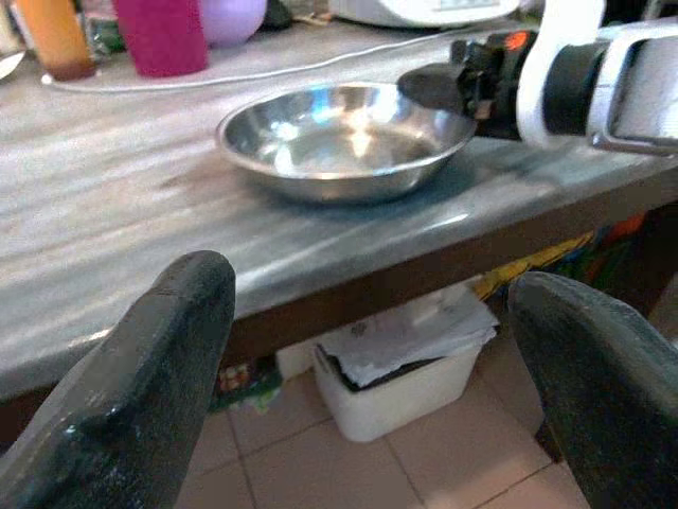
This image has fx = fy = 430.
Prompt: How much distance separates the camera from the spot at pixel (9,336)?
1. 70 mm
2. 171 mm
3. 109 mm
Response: 2. 171 mm

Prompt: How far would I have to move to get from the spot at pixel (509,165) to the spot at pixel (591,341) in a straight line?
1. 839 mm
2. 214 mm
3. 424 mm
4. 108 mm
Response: 2. 214 mm

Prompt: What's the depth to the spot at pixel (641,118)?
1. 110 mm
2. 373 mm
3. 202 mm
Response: 3. 202 mm

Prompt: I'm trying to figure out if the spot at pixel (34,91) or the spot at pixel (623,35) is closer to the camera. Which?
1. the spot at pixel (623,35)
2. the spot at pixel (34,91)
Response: 1. the spot at pixel (623,35)

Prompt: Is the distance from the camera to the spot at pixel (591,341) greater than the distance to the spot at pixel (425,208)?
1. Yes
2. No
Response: 2. No

